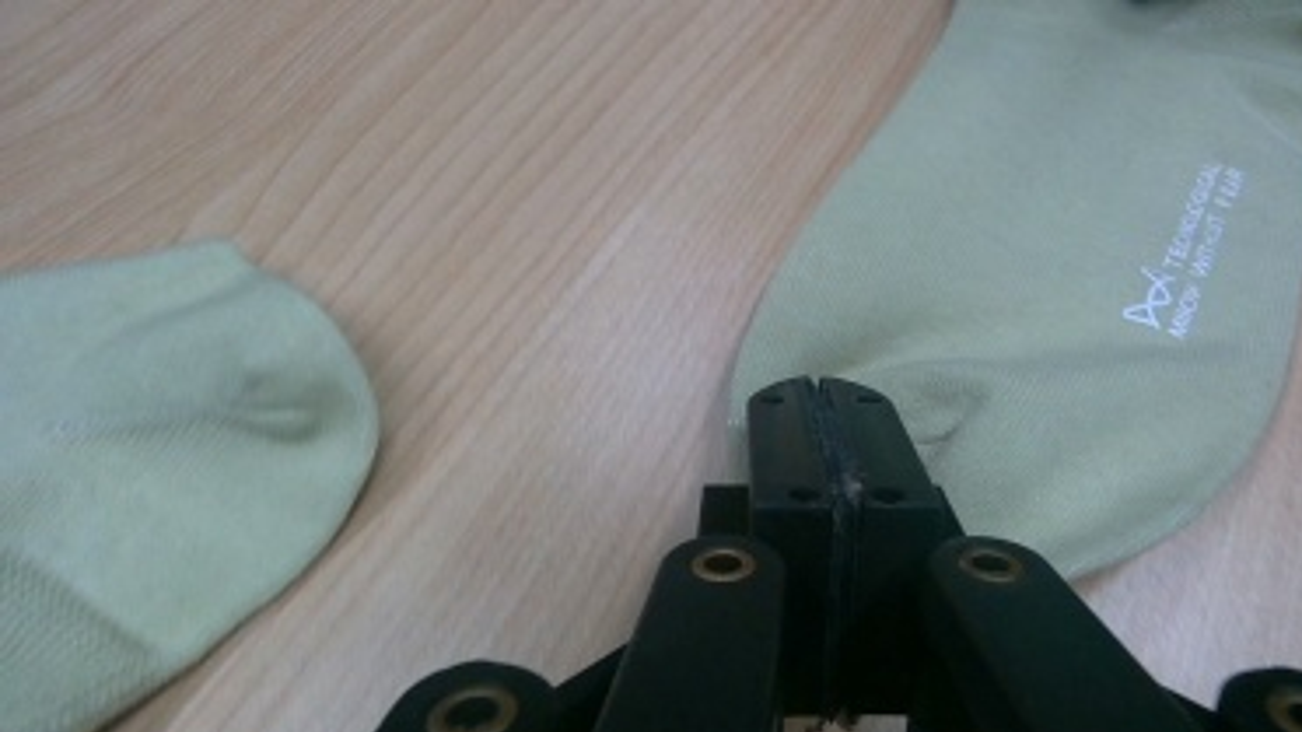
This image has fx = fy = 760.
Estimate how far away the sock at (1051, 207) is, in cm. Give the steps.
Actual size ~ 7.9 cm
Edges: (884, 130), (1294, 319)
Apparent size = sqrt((1294 - 884)**2 + (319 - 130)**2) = 451 px
Depth = focal length * actual size / apparent size = 760 * 7.9 / 451 = 13.3 cm
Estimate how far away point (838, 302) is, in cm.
11.2
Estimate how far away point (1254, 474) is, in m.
0.11
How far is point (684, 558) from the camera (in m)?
0.07
